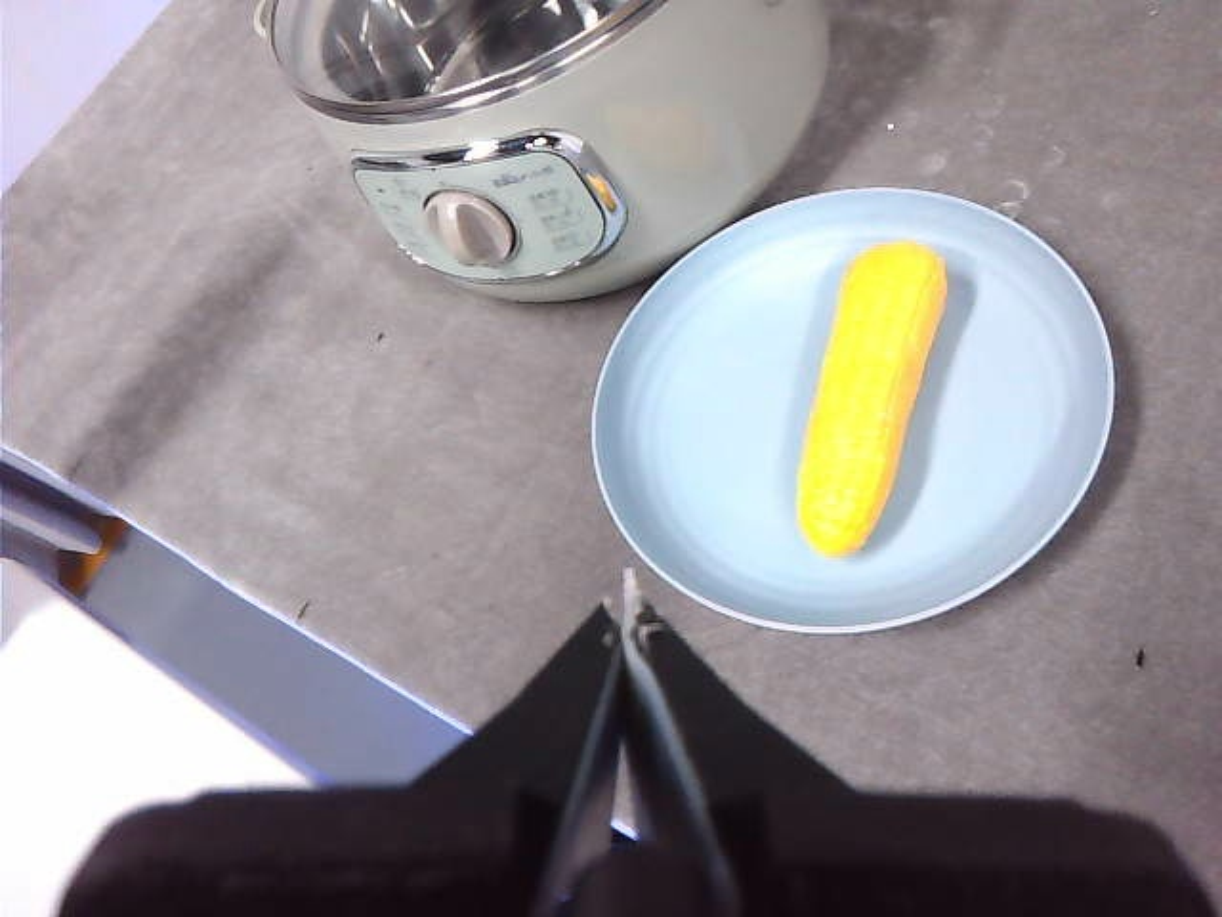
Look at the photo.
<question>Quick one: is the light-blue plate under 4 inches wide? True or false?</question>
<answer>False</answer>
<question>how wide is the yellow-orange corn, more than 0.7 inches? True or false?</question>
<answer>True</answer>
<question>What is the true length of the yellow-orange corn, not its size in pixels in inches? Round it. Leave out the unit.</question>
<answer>5</answer>
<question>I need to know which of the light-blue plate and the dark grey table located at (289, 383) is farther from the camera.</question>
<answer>dark grey table</answer>
